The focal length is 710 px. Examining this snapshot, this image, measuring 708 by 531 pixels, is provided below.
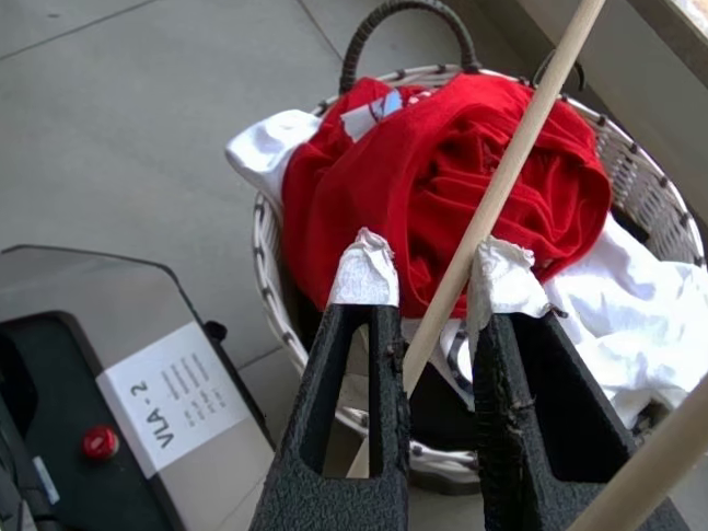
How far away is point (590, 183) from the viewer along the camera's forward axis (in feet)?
1.829

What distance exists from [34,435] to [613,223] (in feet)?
1.654

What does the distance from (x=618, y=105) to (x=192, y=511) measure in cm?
72.6

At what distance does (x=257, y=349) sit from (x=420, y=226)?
0.439 metres

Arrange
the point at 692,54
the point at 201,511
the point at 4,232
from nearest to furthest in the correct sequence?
the point at 201,511
the point at 692,54
the point at 4,232

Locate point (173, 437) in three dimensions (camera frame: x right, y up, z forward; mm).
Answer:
(-148, -141, 588)

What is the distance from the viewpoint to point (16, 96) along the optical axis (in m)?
1.040

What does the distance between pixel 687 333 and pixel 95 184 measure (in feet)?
2.570

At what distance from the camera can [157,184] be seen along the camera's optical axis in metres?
0.983

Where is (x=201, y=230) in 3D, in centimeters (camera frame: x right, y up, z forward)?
(-20.0, 4.6, 95.6)

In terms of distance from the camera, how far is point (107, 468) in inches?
22.92

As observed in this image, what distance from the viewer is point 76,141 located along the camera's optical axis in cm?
101.1

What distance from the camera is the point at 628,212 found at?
2.090ft

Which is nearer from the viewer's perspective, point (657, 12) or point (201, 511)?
point (201, 511)

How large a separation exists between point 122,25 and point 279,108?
0.932 feet

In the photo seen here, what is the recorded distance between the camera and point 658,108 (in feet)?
2.858

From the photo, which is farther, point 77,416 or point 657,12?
point 657,12

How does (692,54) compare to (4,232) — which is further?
(4,232)

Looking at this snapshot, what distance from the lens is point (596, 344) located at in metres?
0.480

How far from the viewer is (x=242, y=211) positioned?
0.970 metres

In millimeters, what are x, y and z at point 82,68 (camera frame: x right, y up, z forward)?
(-394, 286, 1061)

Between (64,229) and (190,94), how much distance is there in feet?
0.857

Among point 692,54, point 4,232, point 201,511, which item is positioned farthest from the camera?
point 4,232
